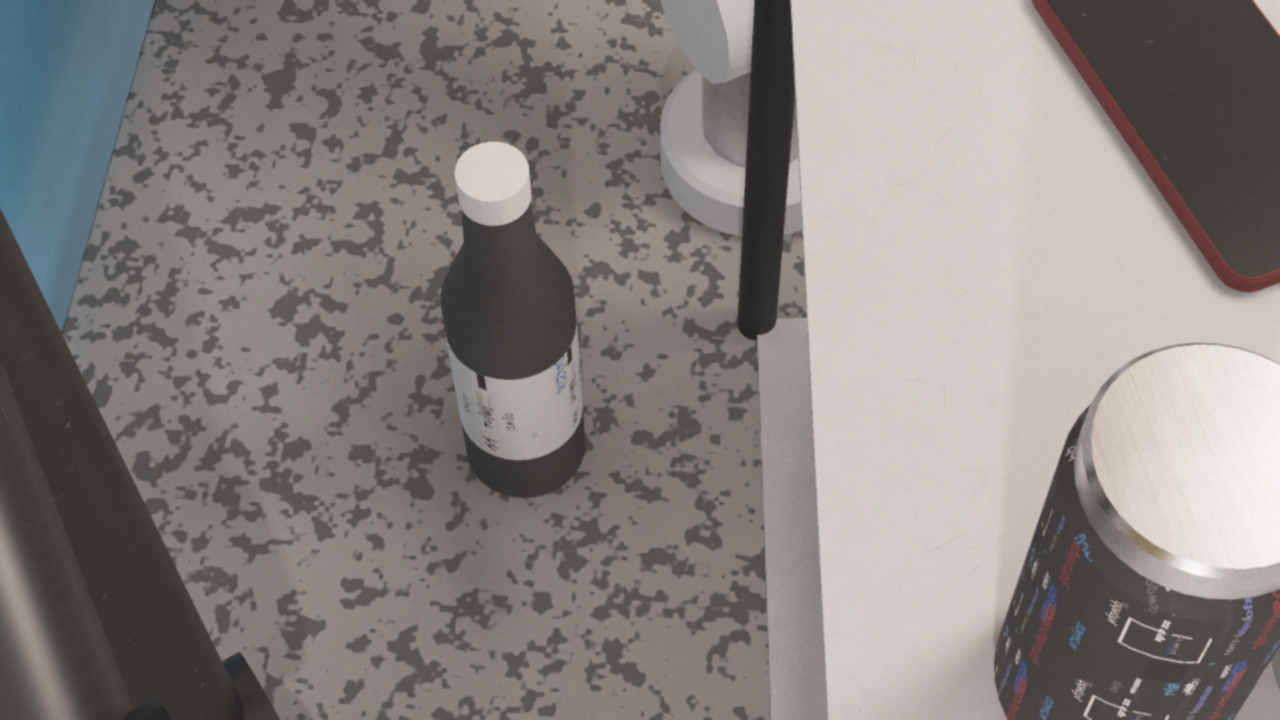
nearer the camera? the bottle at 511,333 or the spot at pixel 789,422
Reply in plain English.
Weighing the bottle at 511,333 against the spot at pixel 789,422 for camera distance, the nearer is the bottle at 511,333.
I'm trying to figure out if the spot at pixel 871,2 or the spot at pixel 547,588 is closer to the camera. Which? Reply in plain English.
When the spot at pixel 871,2 and the spot at pixel 547,588 are compared by distance to the camera, the closer is the spot at pixel 871,2.
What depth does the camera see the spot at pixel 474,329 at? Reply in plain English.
The estimated depth of the spot at pixel 474,329 from the camera is 89.5 centimetres.
